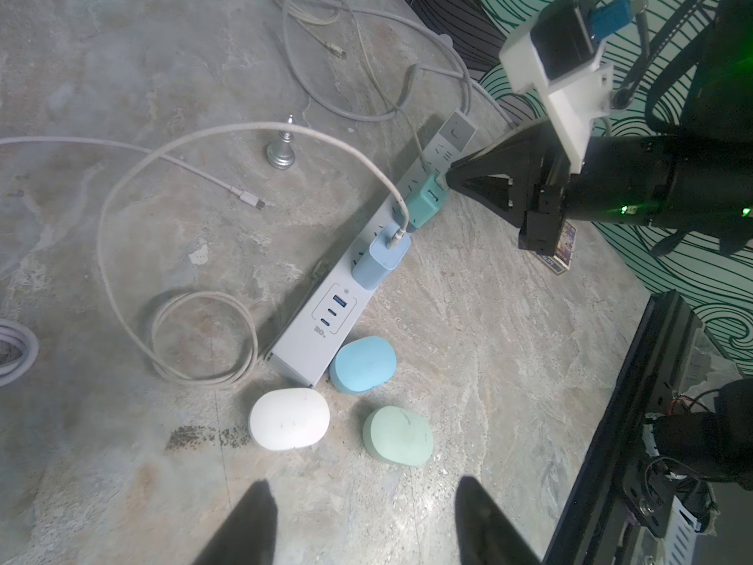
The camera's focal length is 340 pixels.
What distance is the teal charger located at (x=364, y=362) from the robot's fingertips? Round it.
Looks like 19 cm.
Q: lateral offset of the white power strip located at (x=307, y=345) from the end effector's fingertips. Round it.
It comes to 4 cm to the left.
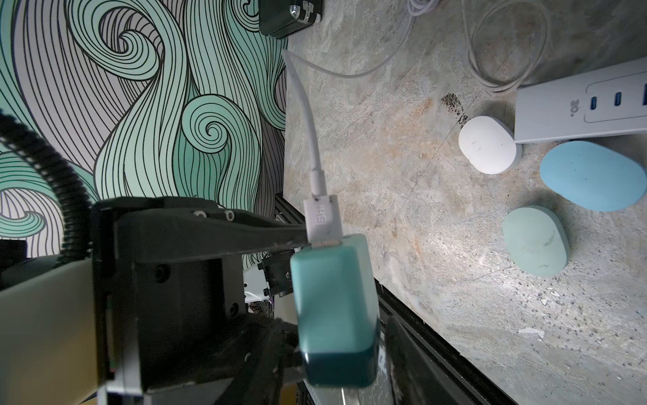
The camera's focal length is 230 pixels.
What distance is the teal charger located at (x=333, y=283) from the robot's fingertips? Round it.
Looks like 3 cm.
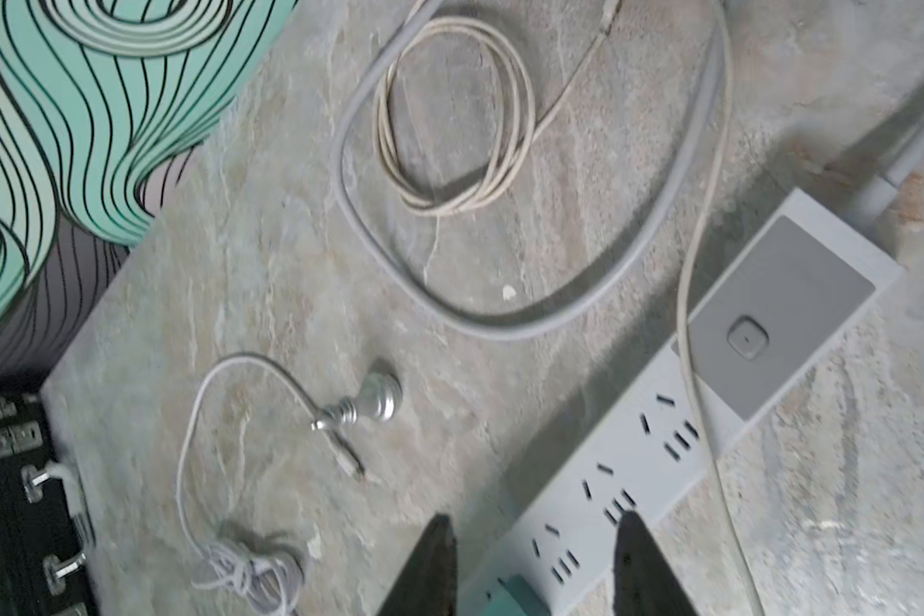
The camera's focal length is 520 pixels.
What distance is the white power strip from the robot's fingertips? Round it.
Looks like 15 cm.
